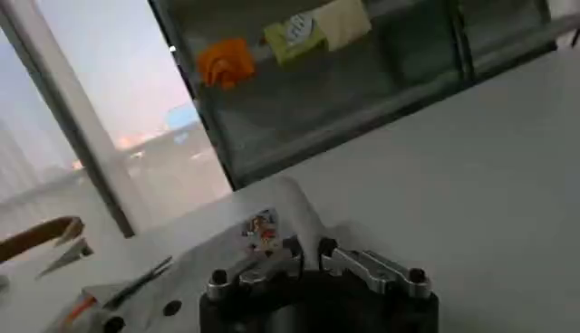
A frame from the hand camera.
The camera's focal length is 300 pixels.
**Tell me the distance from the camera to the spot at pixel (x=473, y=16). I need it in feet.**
Approximately 5.2 feet.

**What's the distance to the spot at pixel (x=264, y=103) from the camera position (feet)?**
I'd estimate 4.7 feet.

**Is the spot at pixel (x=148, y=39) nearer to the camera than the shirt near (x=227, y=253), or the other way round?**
That would be the shirt near (x=227, y=253).

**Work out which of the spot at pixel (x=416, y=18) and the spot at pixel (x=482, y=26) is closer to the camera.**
the spot at pixel (x=416, y=18)

